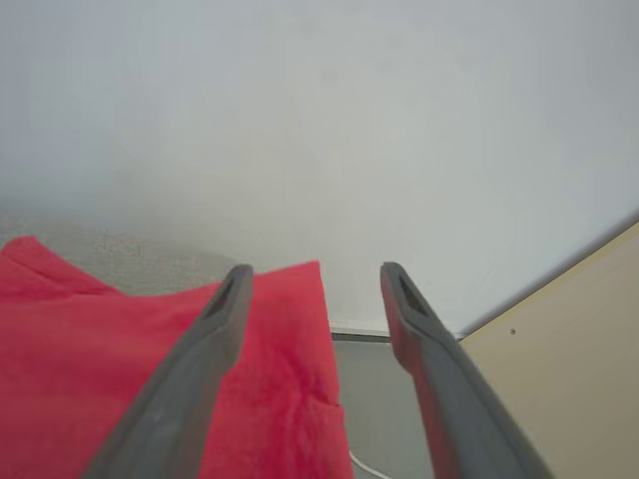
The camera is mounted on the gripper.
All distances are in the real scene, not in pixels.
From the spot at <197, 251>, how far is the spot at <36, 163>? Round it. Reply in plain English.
The actual distance between the spot at <197, 251> and the spot at <36, 163> is close to 7 inches.
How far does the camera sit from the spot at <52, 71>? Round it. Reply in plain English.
Measured from the camera, the spot at <52, 71> is 10 inches away.
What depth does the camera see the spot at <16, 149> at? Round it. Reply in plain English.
Seen from the camera, the spot at <16, 149> lies at a depth of 11 inches.
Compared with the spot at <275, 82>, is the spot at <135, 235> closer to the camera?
No.
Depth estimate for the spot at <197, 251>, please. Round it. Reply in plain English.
The estimated depth of the spot at <197, 251> from the camera is 16 inches.
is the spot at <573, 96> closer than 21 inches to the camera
Yes.
